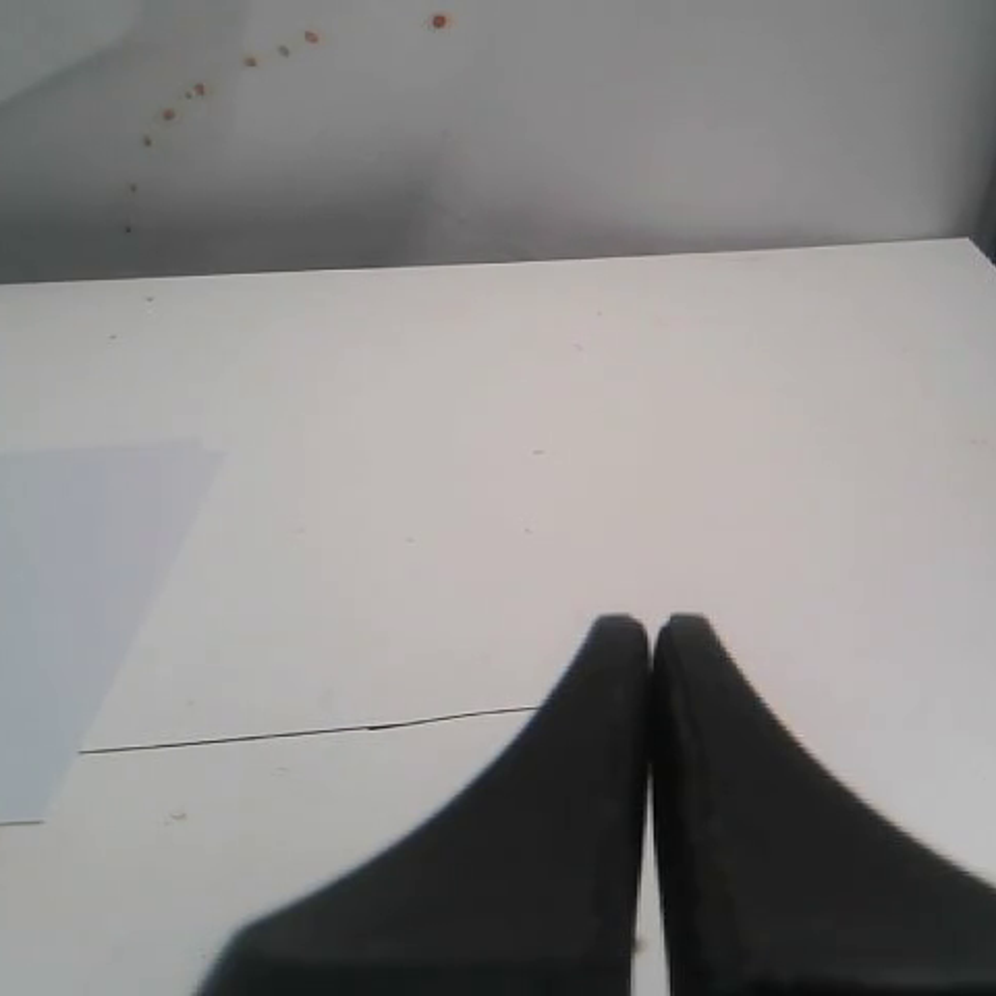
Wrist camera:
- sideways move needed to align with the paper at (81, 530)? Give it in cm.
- Best guess: 23.6 cm to the left.
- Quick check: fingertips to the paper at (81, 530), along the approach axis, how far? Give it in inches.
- 12.0 in from the fingertips.
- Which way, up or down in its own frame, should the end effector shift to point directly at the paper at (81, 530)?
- Move down.
